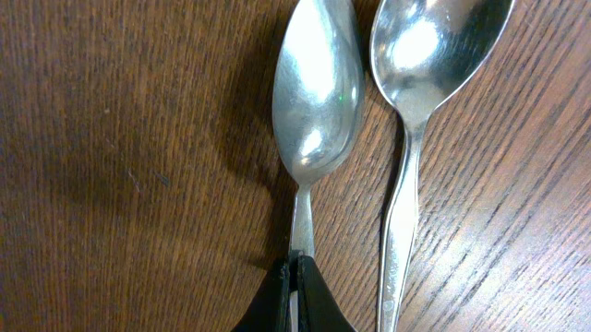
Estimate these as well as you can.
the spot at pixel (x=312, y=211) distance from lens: 9 centimeters.
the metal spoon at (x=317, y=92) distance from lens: 7 centimeters.
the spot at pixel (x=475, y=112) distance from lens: 8 centimeters.
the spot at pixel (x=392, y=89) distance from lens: 7 centimeters.
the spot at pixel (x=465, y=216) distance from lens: 9 centimeters.
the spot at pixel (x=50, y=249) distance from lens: 10 centimeters.
